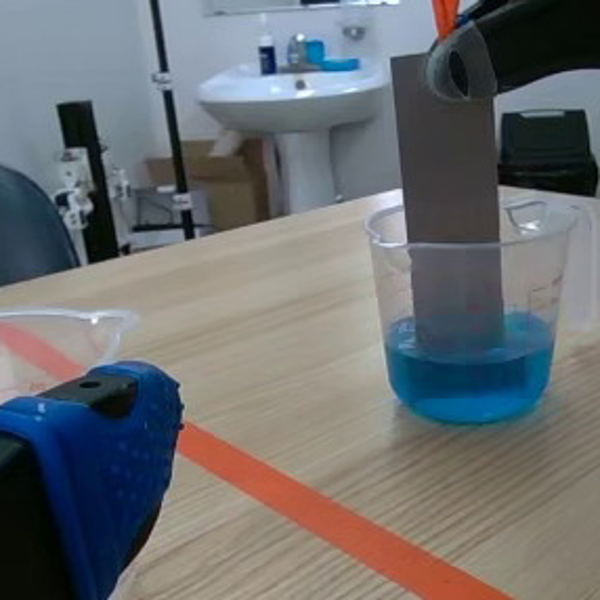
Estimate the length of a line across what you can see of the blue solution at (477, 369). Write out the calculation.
Actual size: about 7.3 cm
Opposite edges: (388, 374), (549, 365)
Apparent size = sqrt((549 - 388)^2 + (374 - 365)^2) = 161 px
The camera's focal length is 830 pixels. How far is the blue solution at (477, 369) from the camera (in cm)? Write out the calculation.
Depth = focal length * actual size / apparent size = 830 * 7.3 / 161 = 37.6 cm
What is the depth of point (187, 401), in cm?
41.3
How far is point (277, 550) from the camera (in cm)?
29.3
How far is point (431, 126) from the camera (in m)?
0.34
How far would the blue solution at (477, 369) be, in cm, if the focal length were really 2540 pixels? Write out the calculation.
Depth = focal length * actual size / apparent size = 2540 * 7.3 / 161 = 115.2 cm
